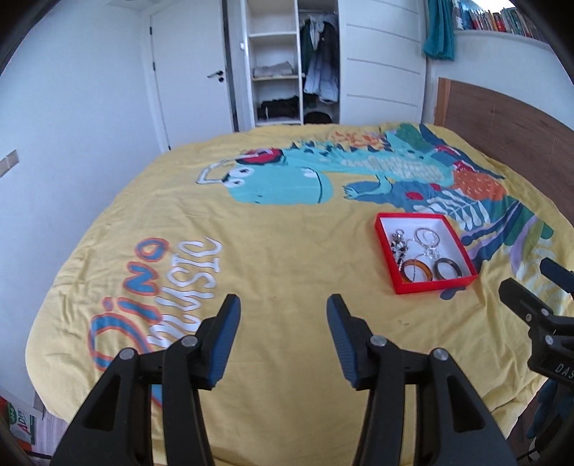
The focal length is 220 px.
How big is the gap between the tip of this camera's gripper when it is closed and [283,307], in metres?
0.249

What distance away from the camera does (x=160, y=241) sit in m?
0.499

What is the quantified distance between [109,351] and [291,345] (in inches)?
13.39

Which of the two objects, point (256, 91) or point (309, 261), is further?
point (256, 91)

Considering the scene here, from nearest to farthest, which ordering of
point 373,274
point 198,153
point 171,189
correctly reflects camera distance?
point 373,274 → point 171,189 → point 198,153

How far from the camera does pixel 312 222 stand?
1.730 ft

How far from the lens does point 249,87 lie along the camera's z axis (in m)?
1.259

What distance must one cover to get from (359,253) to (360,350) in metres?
0.397

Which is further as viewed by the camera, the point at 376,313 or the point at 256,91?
the point at 256,91

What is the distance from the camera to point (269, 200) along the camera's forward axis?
0.607 m

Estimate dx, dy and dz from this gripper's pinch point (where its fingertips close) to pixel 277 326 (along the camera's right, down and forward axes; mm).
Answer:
(-10, 102, 210)

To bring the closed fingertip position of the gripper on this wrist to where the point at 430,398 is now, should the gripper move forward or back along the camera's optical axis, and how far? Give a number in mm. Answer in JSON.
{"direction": "back", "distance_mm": 81}

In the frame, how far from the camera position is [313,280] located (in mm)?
408

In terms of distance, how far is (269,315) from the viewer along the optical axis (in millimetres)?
356

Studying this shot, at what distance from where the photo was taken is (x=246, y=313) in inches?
14.14

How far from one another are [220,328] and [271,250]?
382mm

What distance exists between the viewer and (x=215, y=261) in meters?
0.449

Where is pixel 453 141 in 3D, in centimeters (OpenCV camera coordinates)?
(87.7, -52.0, 79.8)

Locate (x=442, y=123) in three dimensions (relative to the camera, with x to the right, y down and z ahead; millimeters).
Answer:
(1144, -855, 1117)

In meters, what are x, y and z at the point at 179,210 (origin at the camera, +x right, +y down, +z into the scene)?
(-0.308, -0.092, 0.596)

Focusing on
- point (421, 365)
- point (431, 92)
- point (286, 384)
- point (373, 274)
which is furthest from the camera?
point (431, 92)

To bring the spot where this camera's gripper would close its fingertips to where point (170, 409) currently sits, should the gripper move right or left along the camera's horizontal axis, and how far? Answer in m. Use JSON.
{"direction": "left", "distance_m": 0.033}

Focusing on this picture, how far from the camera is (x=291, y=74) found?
1.304 meters

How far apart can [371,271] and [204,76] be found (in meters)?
2.116

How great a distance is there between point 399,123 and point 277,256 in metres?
1.188

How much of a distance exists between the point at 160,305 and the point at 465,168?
1141mm

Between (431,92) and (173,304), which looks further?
(431,92)
